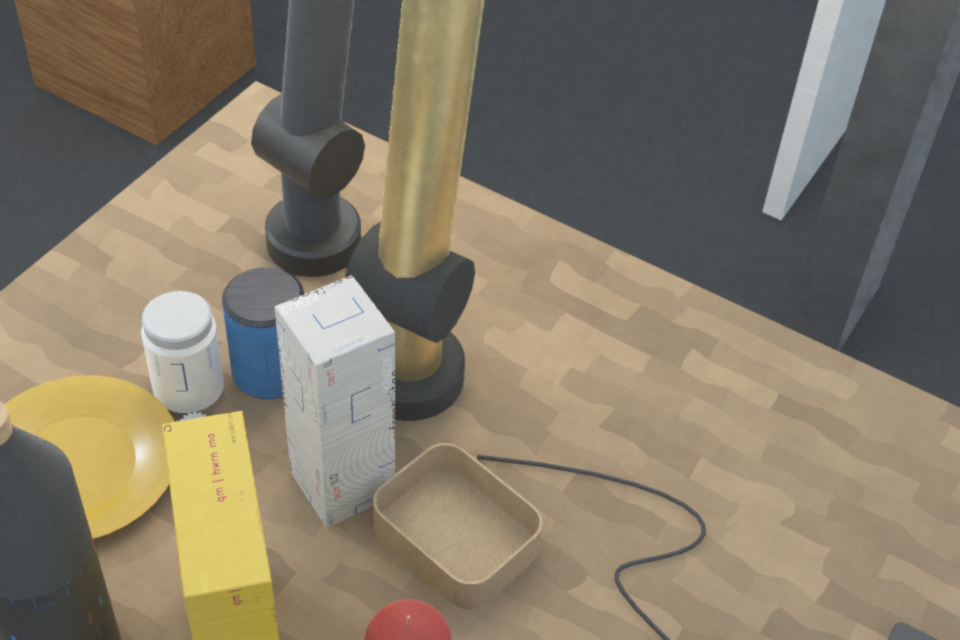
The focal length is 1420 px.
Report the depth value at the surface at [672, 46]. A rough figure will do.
Looks like 2.9 meters.
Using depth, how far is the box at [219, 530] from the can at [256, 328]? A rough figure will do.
Close to 0.3 meters.
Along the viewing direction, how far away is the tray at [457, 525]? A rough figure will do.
Looks like 1.2 meters.
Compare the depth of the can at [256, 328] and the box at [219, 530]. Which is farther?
The can, by depth.
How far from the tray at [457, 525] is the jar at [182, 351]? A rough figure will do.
They're about 0.3 meters apart.
